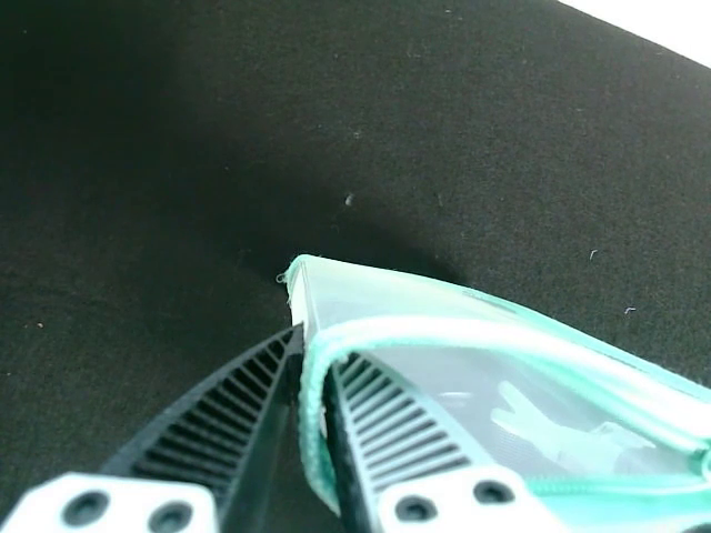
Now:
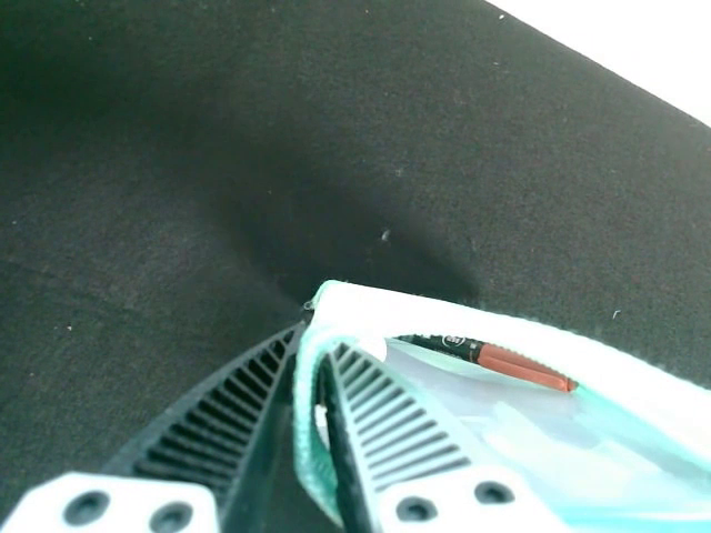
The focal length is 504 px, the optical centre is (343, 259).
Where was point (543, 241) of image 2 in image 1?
[513, 189]
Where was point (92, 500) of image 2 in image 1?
on the gripper
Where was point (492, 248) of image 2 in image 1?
[461, 201]
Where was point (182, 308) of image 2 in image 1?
[151, 294]
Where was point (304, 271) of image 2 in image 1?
[271, 245]
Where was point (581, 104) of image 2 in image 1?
[539, 44]
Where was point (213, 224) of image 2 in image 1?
[173, 207]
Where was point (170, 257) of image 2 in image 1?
[133, 244]
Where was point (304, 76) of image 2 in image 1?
[248, 45]
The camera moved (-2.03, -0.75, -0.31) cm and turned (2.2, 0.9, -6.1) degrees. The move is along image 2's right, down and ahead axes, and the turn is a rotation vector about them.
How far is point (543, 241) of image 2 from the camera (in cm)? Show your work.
In image 1: (513, 189)
Lens distortion: small
With the camera's turn undone = (513, 189) rotated by (-2.2, -0.9, 6.1) degrees = (509, 227)
Parallax in x = 509 − 543 = -34 px
Pixels from centre = 509 − 343 = 166 px
Depth = (focal length × move right − pixels from centre × move ahead) ÷ parallax = (504 × (-2.03) − 166 × (-0.31)) ÷ (-34) = (-1023.12 − (-51.46)) ÷ (-34) = -971.66 ÷ (-34) = 28.6 cm
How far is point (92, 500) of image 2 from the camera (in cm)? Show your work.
In image 1: it moves with the camera, so can't triangulate
Depth by eye ≈ 7.2 cm
